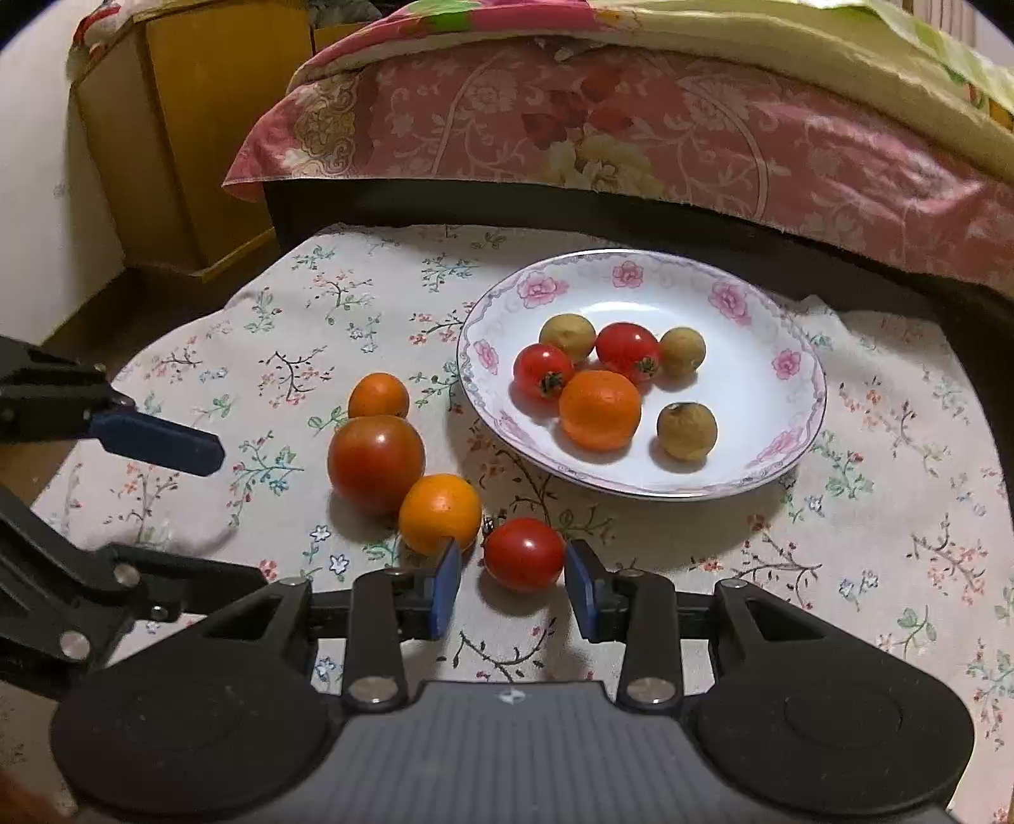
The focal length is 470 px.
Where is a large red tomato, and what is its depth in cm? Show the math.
Position in the image: (523, 553)
Edges: (524, 517), (524, 591)
Span in pixels = 591 − 517 = 74 px
Physical span ≈ 2.5 cm
Depth = focal length × physical span / span in pixels = 470 × 2.5 / 74 = 15.9 cm
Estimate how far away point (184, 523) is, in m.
0.199
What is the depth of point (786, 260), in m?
0.272
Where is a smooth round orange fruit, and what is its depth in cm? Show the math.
Position in the image: (600, 404)
Edges: (559, 411), (641, 411)
Span in pixels = 641 − 559 = 82 px
Physical span ≈ 3.5 cm
Depth = focal length × physical span / span in pixels = 470 × 3.5 / 82 = 20.1 cm
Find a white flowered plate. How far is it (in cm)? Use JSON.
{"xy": [758, 379], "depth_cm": 22.6}
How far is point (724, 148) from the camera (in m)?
0.246
